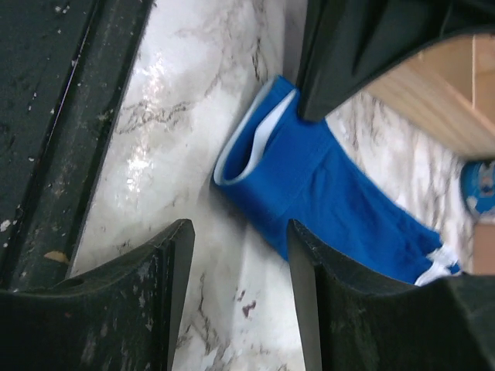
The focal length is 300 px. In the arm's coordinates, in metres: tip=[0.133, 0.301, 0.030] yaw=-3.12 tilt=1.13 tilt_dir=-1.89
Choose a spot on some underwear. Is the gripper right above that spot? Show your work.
Underwear: pixel (284, 169)
Spot straight below the gripper: (218, 228)
Offset right in the picture ~ 0.025 m
Offset up in the picture ~ 0.030 m
Picture right, in the arm's axes = (cos(yaw), sin(yaw)) = (cos(-3.12), sin(-3.12)) = (-1.000, -0.022)
Picture up, in the arm's axes = (-sin(yaw), cos(yaw)) = (0.022, -1.000)
Move = offset right * picture right + offset up * picture up = 0.025 * (-1.000, -0.022) + 0.030 * (0.022, -1.000) = (-0.024, -0.031) m
New position = tip + move = (0.133, 0.301) + (-0.024, -0.031) = (0.109, 0.270) m
Distance to move = sqrt((-0.024)**2 + (-0.031)**2) = 0.039 m
Lined up (within 0.02 m)? 0.039 >= 0.02, so no
